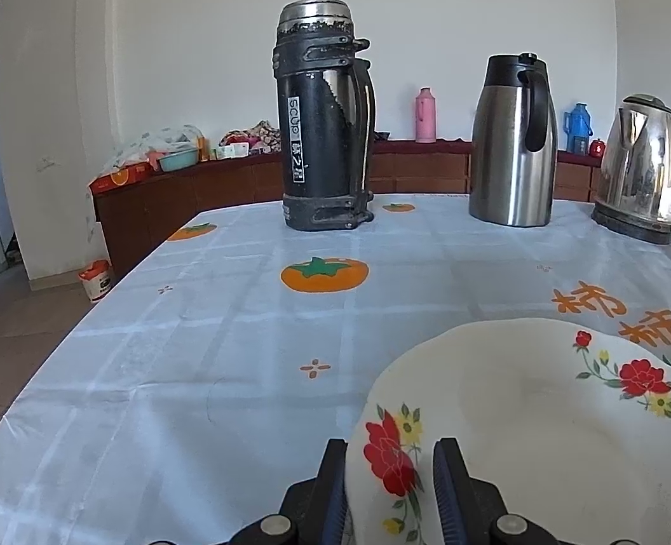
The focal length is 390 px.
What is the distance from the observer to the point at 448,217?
1.875 feet

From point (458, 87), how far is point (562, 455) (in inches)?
102.26

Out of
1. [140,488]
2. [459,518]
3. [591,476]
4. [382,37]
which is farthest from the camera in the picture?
[382,37]

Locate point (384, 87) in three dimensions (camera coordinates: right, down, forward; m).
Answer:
(0.275, -1.215, 2.333)

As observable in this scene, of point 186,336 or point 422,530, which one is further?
point 186,336

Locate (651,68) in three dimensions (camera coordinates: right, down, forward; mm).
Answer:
(1857, -1448, 1612)

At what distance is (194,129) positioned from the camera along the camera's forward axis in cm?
253.1

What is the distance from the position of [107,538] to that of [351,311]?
0.807 ft

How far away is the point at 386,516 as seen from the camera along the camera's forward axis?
9.4 cm

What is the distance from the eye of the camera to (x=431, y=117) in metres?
2.258

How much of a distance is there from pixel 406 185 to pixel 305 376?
2068 mm

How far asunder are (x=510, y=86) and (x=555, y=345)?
449mm

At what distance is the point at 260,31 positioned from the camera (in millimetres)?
2250

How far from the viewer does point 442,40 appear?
2162mm

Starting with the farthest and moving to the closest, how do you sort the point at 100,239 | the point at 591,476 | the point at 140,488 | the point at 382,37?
the point at 100,239 → the point at 382,37 → the point at 140,488 → the point at 591,476

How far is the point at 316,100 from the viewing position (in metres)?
0.479

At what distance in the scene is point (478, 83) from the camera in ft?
7.348

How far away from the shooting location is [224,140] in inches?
95.59

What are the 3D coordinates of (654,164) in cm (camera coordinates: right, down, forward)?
(49.3, -20.8, 45.9)

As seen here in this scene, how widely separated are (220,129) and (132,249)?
100.4 cm

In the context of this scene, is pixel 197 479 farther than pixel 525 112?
No

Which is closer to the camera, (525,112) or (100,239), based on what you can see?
(525,112)

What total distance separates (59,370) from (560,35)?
2.990 m
